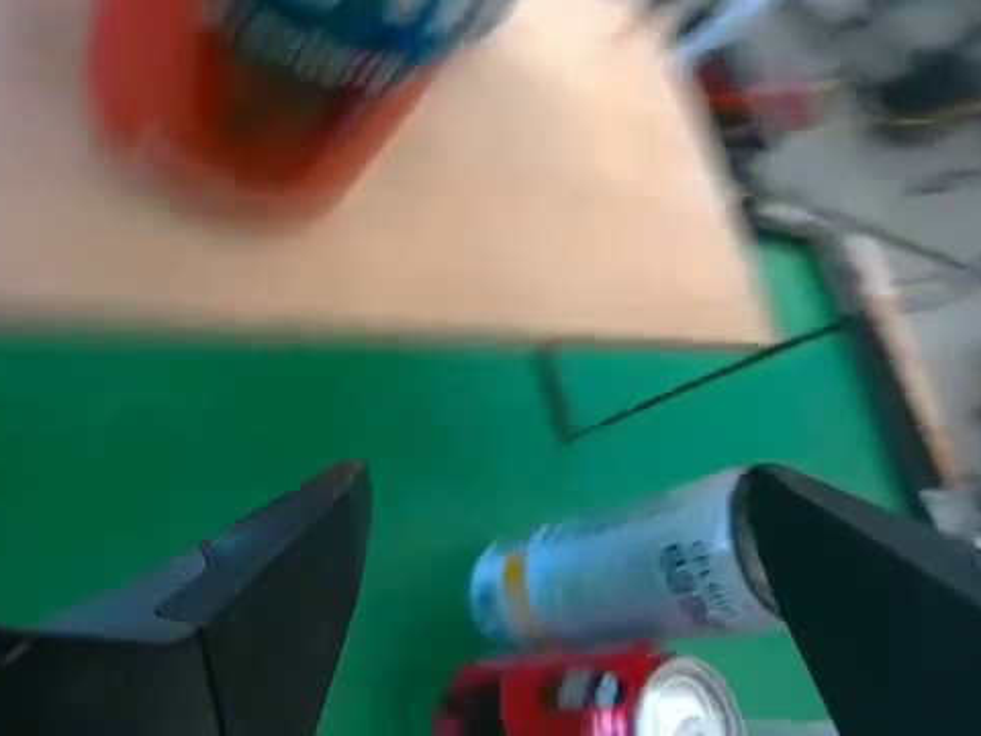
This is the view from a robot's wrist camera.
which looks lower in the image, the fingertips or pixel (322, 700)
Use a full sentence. In the image, pixel (322, 700) appears lower than the fingertips.
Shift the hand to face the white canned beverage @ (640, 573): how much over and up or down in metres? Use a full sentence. The gripper is lined up with the white canned beverage @ (640, 573) once it moves 0.040m right and 0.097m down.
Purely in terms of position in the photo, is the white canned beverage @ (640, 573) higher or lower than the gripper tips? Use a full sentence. In the photo, the white canned beverage @ (640, 573) appears lower than the gripper tips.
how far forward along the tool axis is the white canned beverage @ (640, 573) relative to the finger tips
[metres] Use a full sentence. The remaining forward travel before the fingers are even with the white canned beverage @ (640, 573) is 0.108m.
